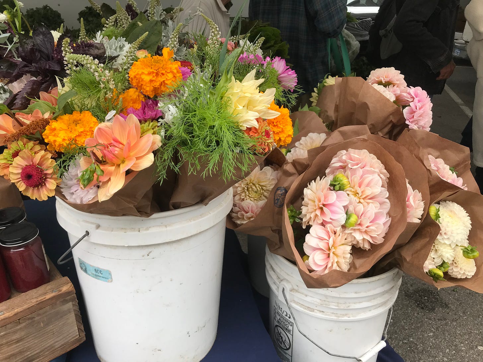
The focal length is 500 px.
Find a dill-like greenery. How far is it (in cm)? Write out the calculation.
Location: (205, 136)
Opposite edges: (184, 84), (224, 179)
Span in the image = √((224 − 184)² + (179 − 84)²) = 103 px
Real span ≈ 16.0 cm
Distance = focal length × real span ÷ span in the image = 500 × 16.0 ÷ 103 = 77.7 cm
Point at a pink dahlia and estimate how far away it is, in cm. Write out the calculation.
Location: (356, 162)
Opposite edges: (330, 161), (383, 166)
Span in the image = √((383 − 330)² + (166 − 161)²) = 53 px
Real span ≈ 9.9 cm
Distance = focal length × real span ÷ span in the image = 500 × 9.9 ÷ 53 = 93.4 cm
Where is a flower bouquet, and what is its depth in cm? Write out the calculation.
Location: (372, 104)
Opposite edges: (312, 97), (430, 109)
Span in the image = √((430 − 312)² + (109 − 97)²) = 119 px
Real span ≈ 28.0 cm
Distance = focal length × real span ÷ span in the image = 500 × 28.0 ÷ 119 = 117.6 cm
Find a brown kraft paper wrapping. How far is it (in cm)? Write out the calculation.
Location: (358, 254)
Opposite edges: (318, 286), (378, 144)
Span in the image = √((378 − 318)² + (286 − 144)²) = 154 px
Real span ≈ 28.2 cm
Distance = focal length × real span ÷ span in the image = 500 × 28.2 ÷ 154 = 91.6 cm
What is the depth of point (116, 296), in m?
0.92
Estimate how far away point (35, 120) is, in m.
0.77
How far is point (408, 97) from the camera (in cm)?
120.0
